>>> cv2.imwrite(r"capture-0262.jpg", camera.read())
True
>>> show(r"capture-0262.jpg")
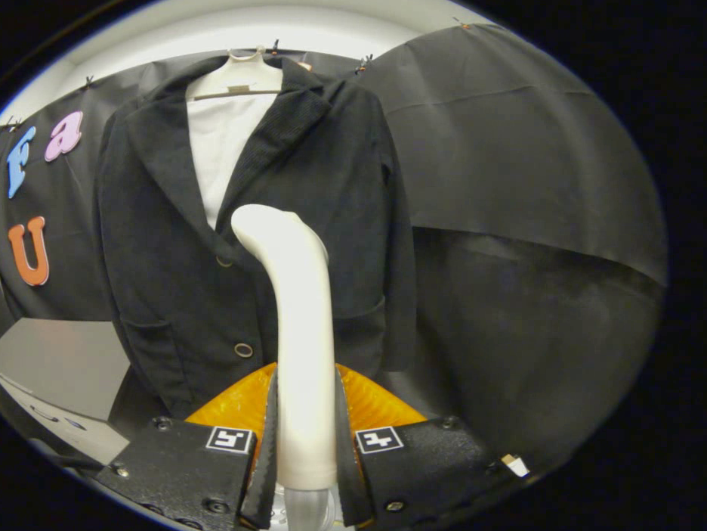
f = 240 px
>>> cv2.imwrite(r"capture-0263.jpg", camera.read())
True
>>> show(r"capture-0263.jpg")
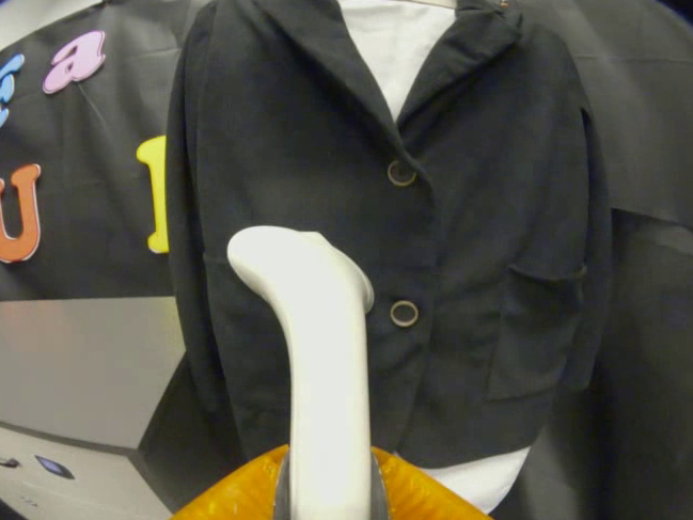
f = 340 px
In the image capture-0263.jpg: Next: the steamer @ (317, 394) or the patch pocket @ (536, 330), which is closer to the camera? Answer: the steamer
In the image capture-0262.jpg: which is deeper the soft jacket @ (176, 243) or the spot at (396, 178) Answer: the spot at (396, 178)
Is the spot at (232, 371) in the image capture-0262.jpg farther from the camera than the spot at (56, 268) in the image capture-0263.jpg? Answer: nope
